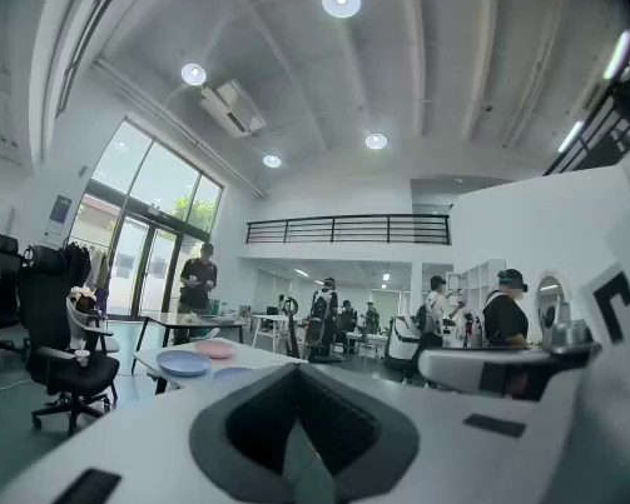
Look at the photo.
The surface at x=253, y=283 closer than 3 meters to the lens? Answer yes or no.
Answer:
No.
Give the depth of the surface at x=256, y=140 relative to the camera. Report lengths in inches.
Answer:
~207 inches.
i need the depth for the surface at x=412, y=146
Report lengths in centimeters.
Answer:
~501 centimeters.
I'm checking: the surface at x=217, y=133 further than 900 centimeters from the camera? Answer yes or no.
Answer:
No.
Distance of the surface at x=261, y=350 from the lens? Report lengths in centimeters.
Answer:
~109 centimeters.
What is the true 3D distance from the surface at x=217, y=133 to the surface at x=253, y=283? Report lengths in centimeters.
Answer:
~507 centimeters.
